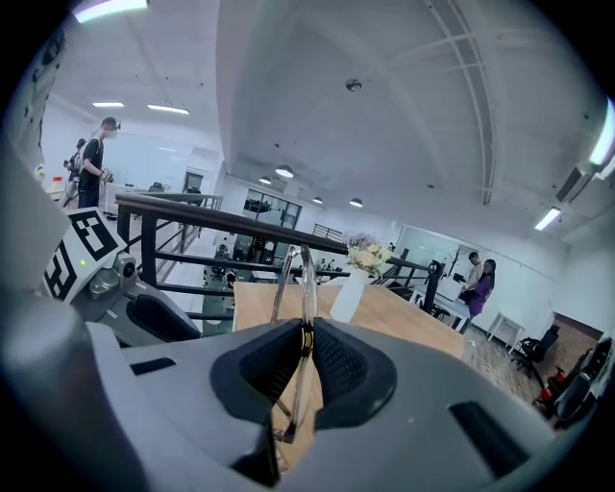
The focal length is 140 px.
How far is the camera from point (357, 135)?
106.06 inches

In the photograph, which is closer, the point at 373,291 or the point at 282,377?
the point at 282,377

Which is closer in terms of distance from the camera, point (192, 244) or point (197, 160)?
point (192, 244)

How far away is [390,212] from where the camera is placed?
4.802 meters

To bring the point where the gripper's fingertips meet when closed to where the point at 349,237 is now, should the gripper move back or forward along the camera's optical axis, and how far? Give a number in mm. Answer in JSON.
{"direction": "forward", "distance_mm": 410}

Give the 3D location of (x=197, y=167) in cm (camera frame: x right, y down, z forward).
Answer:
(-338.1, -235.9, 338.6)

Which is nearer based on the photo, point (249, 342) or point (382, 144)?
point (249, 342)

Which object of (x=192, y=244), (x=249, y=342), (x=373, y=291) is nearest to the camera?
(x=249, y=342)

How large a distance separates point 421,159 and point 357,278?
3.935m

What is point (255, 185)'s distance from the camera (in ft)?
18.817

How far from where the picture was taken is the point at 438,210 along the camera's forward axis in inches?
140.07

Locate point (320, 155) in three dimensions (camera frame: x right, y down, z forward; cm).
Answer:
(31.1, -269.0, 386.2)

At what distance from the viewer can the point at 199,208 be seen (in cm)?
50.6

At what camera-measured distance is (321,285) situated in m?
0.822

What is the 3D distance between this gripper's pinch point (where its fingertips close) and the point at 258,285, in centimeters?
55.8

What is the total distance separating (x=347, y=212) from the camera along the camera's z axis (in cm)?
599.2

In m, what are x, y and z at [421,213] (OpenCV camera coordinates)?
(3.636, -1.053, 3.984)

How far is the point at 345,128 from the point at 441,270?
3.179 metres

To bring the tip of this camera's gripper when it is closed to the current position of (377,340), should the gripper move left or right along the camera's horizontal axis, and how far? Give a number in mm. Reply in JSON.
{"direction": "right", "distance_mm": 44}

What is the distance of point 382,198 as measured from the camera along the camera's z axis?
4976 mm

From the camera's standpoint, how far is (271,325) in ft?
0.308

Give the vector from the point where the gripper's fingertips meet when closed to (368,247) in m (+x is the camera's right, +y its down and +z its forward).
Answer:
(0.213, -0.048, 0.382)

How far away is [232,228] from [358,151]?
3.888 metres

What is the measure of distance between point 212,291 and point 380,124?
11.592 ft

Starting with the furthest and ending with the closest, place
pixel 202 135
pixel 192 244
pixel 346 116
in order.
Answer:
pixel 202 135, pixel 346 116, pixel 192 244

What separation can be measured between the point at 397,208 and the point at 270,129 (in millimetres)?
4690

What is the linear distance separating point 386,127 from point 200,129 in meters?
4.212
